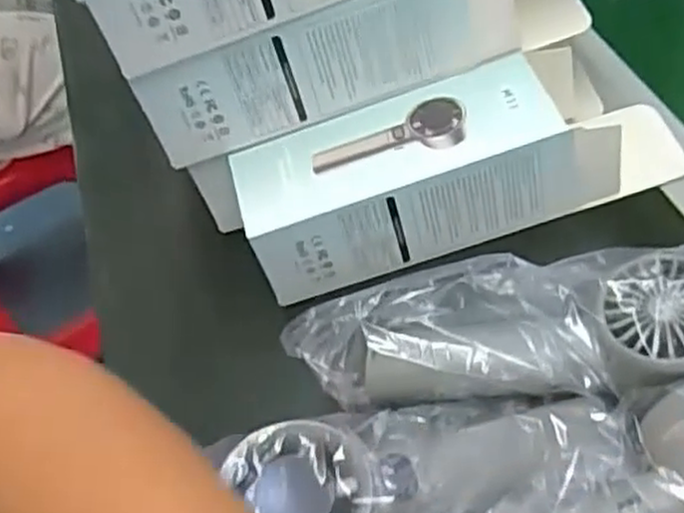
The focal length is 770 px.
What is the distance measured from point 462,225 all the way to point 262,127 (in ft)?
0.37

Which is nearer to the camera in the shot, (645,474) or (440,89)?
(645,474)

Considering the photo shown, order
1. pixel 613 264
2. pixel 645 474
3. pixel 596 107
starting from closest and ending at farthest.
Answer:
pixel 645 474, pixel 613 264, pixel 596 107

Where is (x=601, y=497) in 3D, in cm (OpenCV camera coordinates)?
(9.3, 8.6, 26.6)

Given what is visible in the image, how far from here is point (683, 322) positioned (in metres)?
0.28

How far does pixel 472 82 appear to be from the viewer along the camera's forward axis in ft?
1.28

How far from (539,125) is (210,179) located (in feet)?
0.57

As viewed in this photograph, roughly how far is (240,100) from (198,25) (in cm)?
4.5

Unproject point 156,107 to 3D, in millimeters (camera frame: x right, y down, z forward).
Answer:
(-84, -69, 371)

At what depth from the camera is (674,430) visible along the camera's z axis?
0.27m

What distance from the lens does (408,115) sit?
1.267ft

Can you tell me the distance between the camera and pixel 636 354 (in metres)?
0.28

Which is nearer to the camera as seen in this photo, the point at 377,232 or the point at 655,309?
the point at 655,309

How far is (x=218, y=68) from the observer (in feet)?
1.19

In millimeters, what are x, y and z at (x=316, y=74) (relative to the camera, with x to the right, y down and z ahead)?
(-11, -89, 380)

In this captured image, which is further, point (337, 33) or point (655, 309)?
point (337, 33)

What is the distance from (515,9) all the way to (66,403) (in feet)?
0.93

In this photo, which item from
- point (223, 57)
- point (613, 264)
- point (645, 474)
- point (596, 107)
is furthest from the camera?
point (596, 107)

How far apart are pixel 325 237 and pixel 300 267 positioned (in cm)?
2.4

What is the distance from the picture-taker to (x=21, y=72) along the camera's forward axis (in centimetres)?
96.3

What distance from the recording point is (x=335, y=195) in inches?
14.52

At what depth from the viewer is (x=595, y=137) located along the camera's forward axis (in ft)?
1.22
